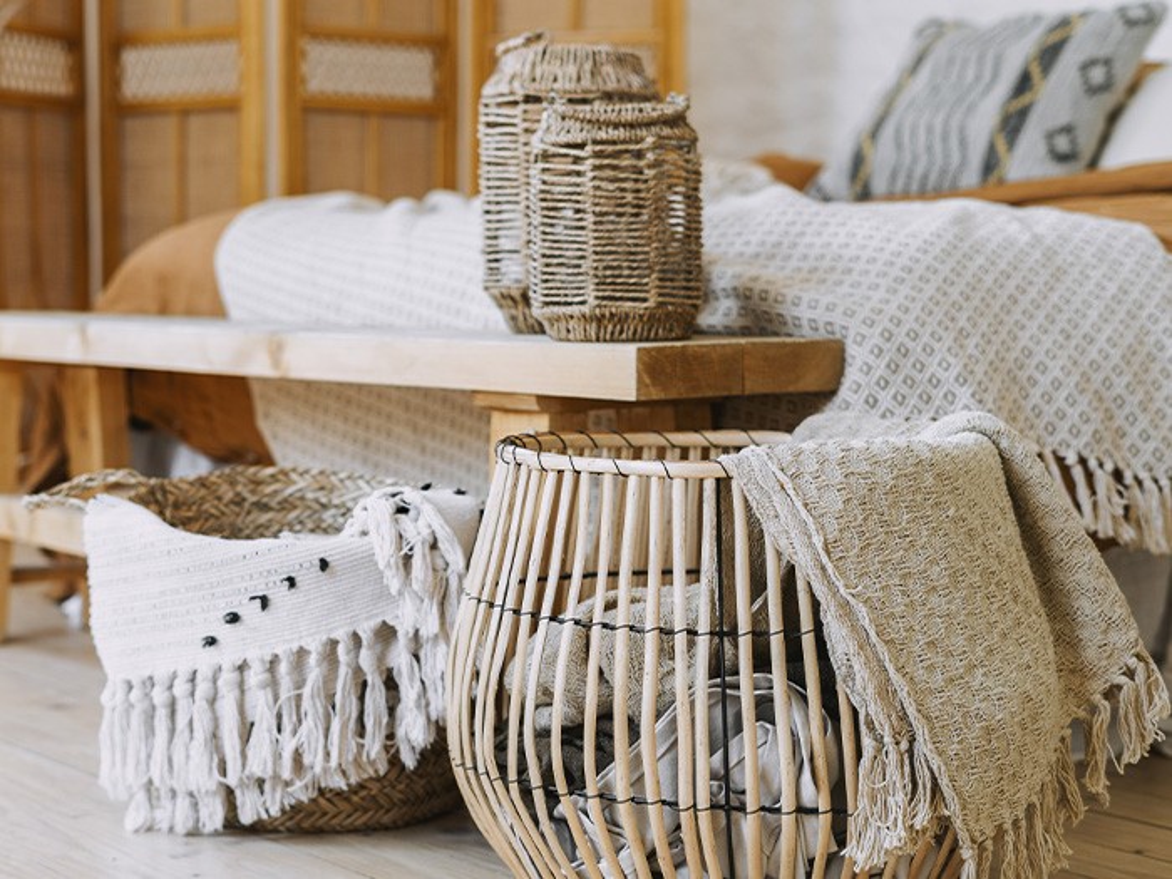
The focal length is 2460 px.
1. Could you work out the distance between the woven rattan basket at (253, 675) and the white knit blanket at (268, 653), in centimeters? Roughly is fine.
3
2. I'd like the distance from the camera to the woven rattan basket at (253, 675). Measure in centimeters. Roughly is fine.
281
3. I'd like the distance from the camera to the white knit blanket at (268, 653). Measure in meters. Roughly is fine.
2.81
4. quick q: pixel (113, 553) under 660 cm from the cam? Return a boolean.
true
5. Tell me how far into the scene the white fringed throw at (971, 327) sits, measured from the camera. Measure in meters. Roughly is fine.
3.04
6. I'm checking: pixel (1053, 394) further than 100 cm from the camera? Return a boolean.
true
